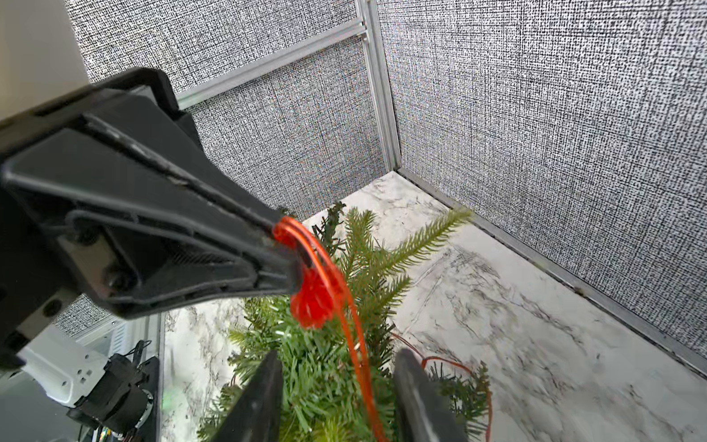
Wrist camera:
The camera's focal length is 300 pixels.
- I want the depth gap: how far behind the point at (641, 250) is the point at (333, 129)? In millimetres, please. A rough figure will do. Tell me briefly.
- Around 393 millimetres, I think.
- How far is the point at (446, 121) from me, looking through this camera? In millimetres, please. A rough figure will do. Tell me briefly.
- 678 millimetres from the camera.
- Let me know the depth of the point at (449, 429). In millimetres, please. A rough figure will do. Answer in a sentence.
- The depth is 68 millimetres.
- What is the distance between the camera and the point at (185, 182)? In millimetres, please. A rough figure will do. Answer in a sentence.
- The point at (185, 182) sits about 87 millimetres away.
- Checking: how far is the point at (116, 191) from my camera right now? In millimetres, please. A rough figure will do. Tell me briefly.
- 76 millimetres.
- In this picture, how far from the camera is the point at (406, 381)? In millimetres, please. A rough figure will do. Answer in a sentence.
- It's roughly 86 millimetres from the lens.
